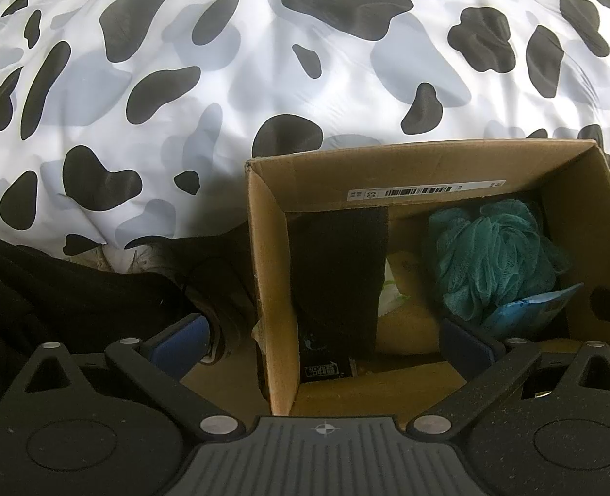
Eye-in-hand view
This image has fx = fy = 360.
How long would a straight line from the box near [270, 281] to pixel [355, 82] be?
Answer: Roughly 15.3 cm.
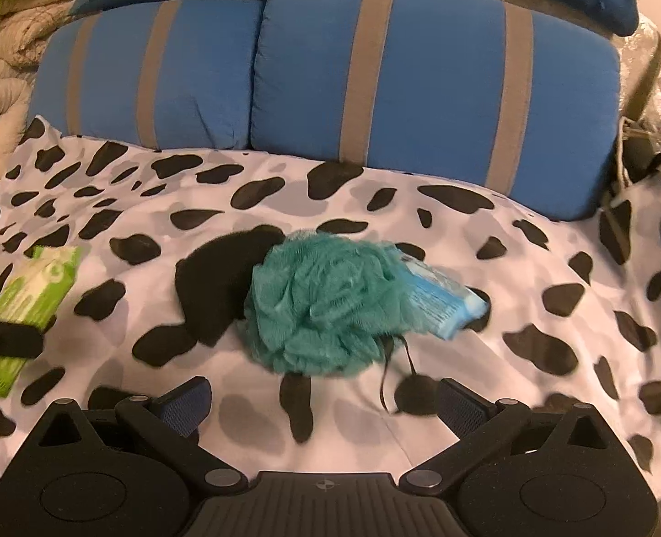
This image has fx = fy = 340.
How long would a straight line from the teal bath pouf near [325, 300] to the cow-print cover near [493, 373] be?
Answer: Roughly 15.3 cm.
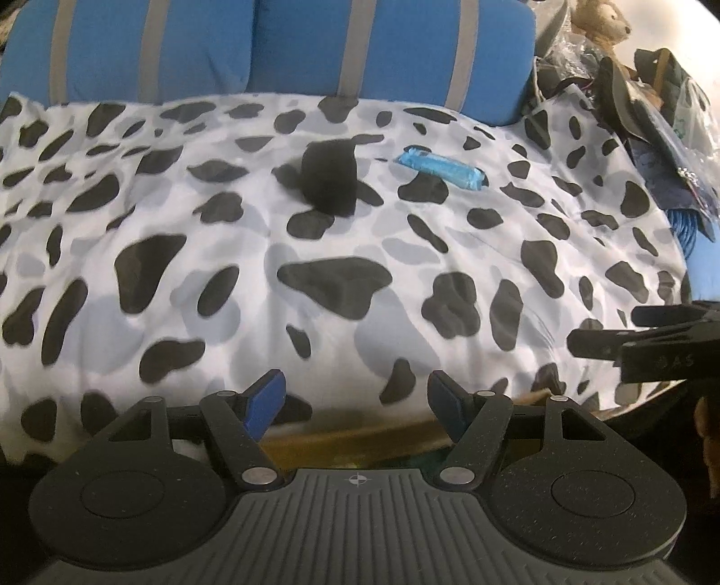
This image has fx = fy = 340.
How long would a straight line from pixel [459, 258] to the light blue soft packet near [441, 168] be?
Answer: Roughly 18.0 cm.
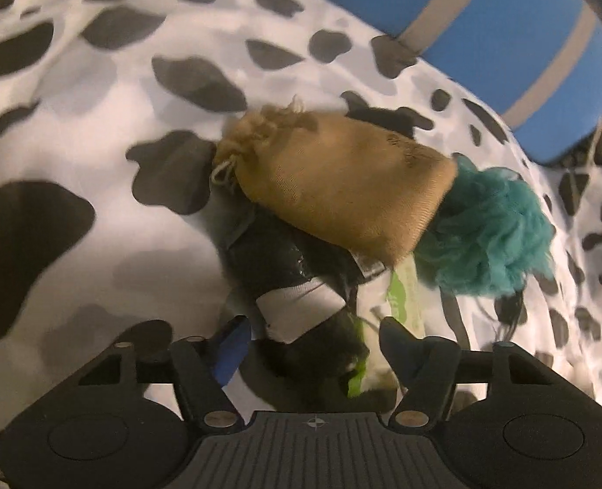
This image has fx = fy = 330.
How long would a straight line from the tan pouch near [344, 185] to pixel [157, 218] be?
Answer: Roughly 9.8 cm.
